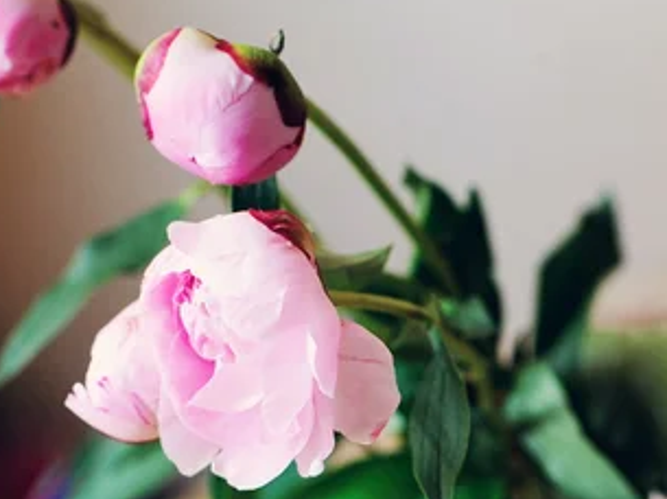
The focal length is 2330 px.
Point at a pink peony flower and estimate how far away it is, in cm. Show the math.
Location: (239, 357)
Opposite edges: (99, 335), (396, 388)
Apparent size = √((396 - 99)² + (388 - 335)²) = 302 px
Actual size ≈ 7.2 cm
Depth = focal length × actual size / apparent size = 2330 × 7.2 / 302 = 55.5 cm
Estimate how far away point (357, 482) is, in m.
0.753
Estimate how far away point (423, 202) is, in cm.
76.3
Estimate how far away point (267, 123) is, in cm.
56.5
